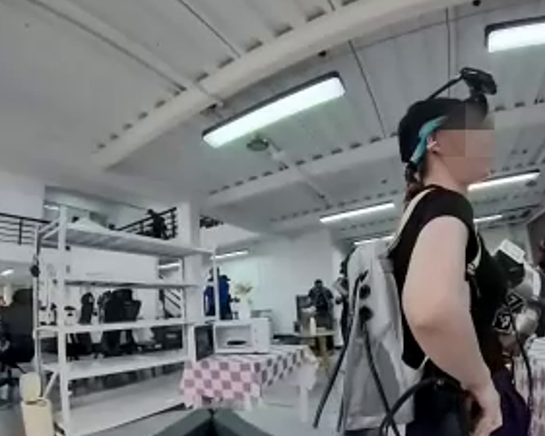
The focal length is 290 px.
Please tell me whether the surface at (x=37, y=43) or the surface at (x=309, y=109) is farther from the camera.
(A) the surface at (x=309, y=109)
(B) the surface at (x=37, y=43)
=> (A) the surface at (x=309, y=109)
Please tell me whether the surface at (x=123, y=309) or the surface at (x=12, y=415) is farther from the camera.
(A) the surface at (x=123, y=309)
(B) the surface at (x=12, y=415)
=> (A) the surface at (x=123, y=309)
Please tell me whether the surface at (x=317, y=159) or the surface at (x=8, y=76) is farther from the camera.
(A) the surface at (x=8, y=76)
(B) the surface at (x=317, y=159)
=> (B) the surface at (x=317, y=159)
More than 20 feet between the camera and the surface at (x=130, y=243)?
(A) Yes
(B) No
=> (B) No
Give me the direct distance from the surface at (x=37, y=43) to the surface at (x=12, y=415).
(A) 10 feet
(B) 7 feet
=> (A) 10 feet
